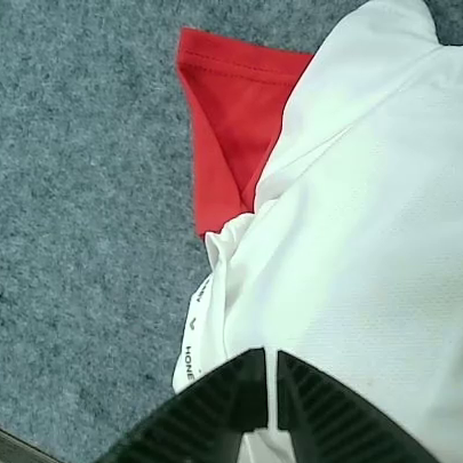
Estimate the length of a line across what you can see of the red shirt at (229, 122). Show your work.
Real size ≈ 9.8 cm
Endpoints: (204, 236), (247, 42)
Size in the image = √((247 - 204)² + (236 - 42)²) = 199 px
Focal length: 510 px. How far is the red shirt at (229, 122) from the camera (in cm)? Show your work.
Distance from the camera = focal length · real size / size in the image = 510 · 9.8 / 199 = 25.1 cm
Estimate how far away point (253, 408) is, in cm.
11.9
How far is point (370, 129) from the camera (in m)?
0.19
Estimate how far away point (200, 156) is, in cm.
25.8
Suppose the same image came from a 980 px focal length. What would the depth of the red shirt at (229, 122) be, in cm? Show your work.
Distance from the camera = focal length · real size / size in the image = 980 · 9.8 / 199 = 48.3 cm
